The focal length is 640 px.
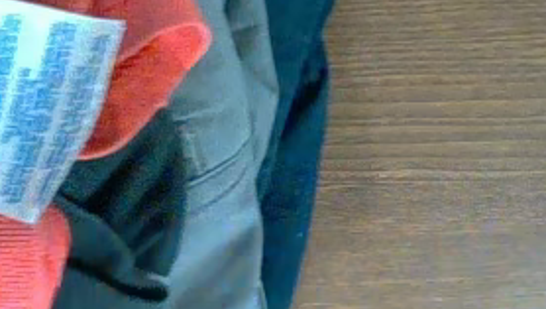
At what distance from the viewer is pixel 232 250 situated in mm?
223

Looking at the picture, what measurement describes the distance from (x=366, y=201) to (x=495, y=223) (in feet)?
0.192

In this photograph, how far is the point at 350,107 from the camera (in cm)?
28.0

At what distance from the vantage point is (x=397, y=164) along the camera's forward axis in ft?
0.921

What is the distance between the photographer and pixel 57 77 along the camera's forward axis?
0.343ft

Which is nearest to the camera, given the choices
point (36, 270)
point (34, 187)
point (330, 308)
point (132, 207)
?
point (34, 187)

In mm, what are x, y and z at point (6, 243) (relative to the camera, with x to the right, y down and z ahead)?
(-50, 17, 124)

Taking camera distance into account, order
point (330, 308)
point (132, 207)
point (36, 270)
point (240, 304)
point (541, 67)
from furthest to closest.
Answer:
point (330, 308), point (541, 67), point (240, 304), point (132, 207), point (36, 270)

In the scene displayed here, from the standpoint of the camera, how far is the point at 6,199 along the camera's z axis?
0.108 m

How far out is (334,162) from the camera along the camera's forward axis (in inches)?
11.16

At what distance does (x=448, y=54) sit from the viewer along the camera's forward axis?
0.273 meters

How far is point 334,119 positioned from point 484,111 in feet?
0.215

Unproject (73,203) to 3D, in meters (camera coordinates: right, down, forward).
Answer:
(-0.053, 0.013, 0.176)

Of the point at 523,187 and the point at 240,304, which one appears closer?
the point at 240,304

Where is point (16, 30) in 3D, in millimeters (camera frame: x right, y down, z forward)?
(-40, -20, 103)

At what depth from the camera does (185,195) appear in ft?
0.644

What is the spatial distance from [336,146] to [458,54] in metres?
0.067

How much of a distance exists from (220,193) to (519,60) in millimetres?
147

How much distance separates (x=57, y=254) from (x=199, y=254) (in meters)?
0.077

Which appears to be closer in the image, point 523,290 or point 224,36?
point 224,36

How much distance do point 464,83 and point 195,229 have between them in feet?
0.454

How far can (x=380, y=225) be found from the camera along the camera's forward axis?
284 mm

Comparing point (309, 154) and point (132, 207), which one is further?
point (309, 154)
